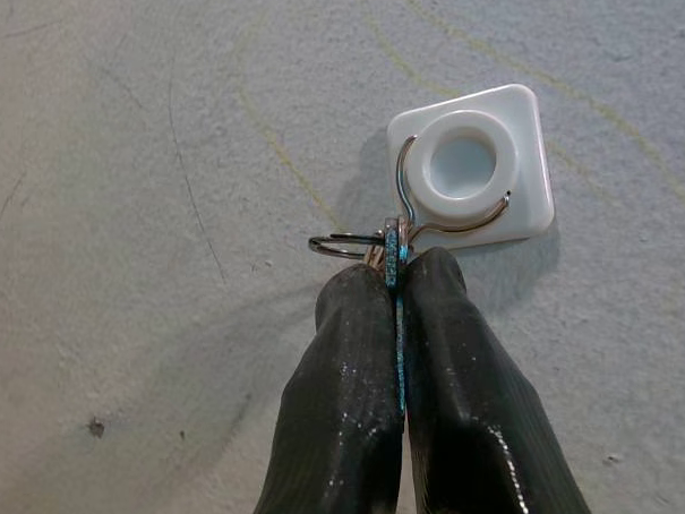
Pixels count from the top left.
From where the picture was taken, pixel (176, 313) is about 165 mm away.
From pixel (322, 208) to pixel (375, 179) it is 20 mm.
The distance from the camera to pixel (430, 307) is 75 mm.
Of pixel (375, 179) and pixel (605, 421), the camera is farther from pixel (375, 179).
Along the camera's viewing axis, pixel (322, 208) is 144 mm out.
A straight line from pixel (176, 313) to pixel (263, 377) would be 43 mm long.
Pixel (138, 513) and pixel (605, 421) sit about 156 mm from each other.
